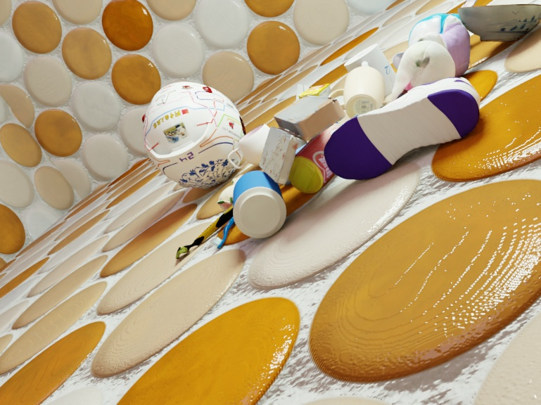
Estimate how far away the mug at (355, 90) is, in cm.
125.5
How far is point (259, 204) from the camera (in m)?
0.97
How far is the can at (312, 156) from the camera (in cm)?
105.8
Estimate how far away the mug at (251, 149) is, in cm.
146.4
